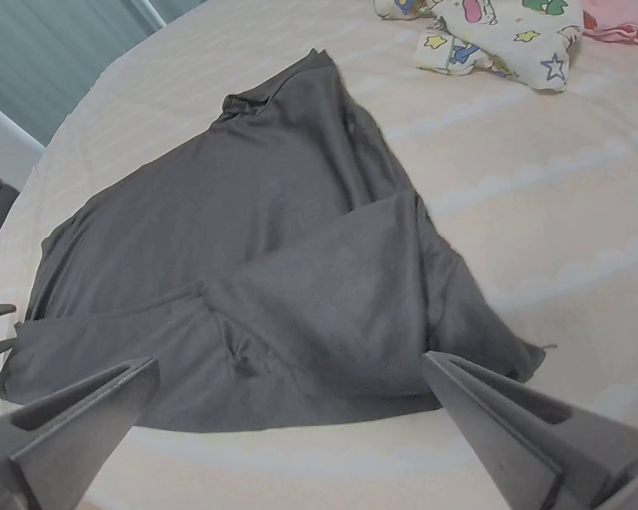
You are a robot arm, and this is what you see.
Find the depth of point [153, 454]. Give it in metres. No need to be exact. 0.18 m
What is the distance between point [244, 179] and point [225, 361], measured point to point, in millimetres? 164 mm
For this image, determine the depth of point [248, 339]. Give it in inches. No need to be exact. 8 in
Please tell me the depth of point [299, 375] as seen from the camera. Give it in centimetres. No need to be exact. 17 cm
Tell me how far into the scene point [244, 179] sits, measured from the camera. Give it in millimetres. 263 mm
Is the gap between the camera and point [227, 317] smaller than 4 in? No
